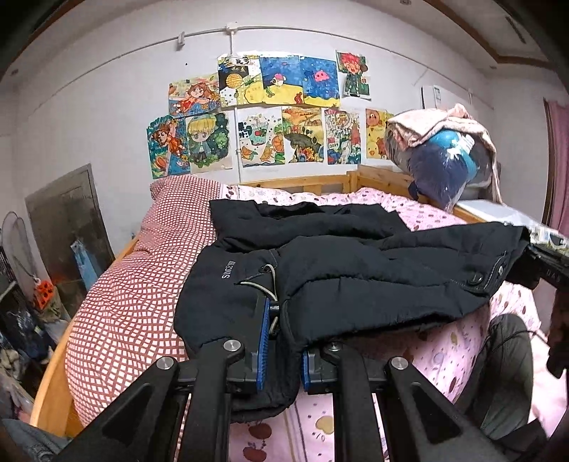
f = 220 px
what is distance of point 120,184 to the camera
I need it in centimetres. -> 105.6 cm.
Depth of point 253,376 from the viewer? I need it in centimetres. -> 6.4 cm.
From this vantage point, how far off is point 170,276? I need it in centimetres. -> 31.6 cm.
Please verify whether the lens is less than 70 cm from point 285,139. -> Nope.
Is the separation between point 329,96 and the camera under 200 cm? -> Yep.
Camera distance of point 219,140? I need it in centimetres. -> 110.8 cm.
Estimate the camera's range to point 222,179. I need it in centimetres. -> 120.7 cm.
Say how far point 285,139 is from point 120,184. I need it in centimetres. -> 106.2 cm.
